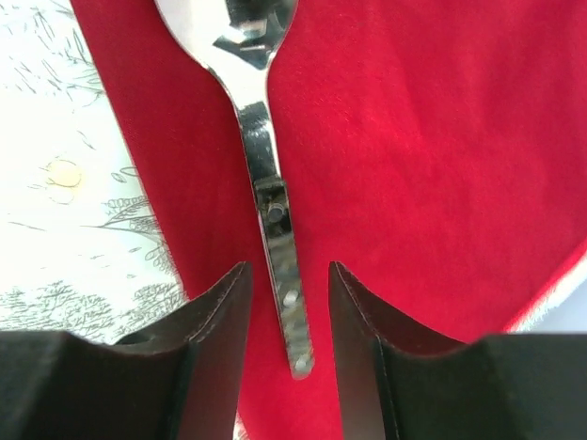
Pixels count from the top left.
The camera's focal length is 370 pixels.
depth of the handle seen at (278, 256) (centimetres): 15.2
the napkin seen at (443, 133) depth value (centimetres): 15.8
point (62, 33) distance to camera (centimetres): 10.6
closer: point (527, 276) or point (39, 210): point (39, 210)
